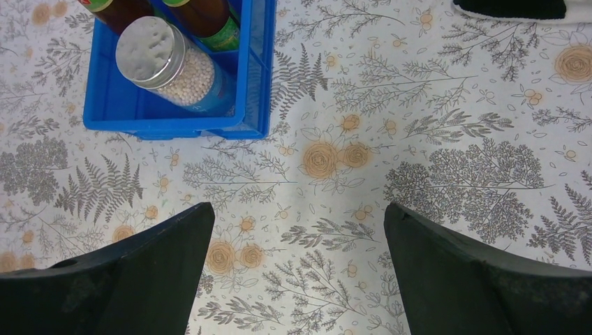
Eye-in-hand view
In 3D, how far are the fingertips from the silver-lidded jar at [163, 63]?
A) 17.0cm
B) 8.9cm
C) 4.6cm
A
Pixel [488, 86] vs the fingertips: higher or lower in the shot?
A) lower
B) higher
B
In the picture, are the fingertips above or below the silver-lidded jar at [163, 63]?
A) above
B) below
B
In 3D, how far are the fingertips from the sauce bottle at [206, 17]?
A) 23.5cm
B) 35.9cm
A
